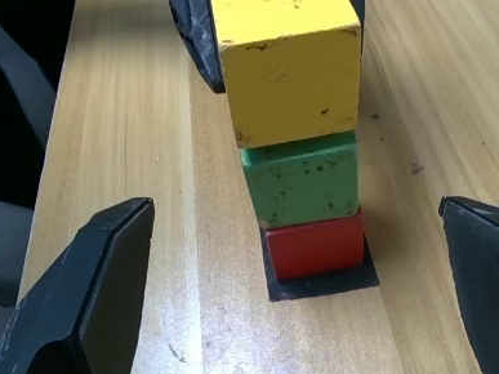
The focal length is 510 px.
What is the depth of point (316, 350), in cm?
20.7
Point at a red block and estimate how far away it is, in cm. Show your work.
Location: (316, 246)
Endpoints: (271, 256), (364, 238)
Size in pixels = √((364 − 271)² + (256 − 238)²) = 95 px
Real size ≈ 3.9 cm
Distance = focal length × real size ÷ size in pixels = 510 × 3.9 ÷ 95 = 20.9 cm
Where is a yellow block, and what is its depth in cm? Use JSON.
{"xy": [289, 62], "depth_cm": 14.5}
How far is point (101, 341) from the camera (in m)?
0.09
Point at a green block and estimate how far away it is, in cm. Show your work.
Location: (303, 181)
Endpoints: (250, 191), (358, 173)
Size in pixels = √((358 − 250)² + (191 − 173)²) = 109 px
Real size ≈ 3.9 cm
Distance = focal length × real size ÷ size in pixels = 510 × 3.9 ÷ 109 = 18.2 cm
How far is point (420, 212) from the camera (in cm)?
24.1
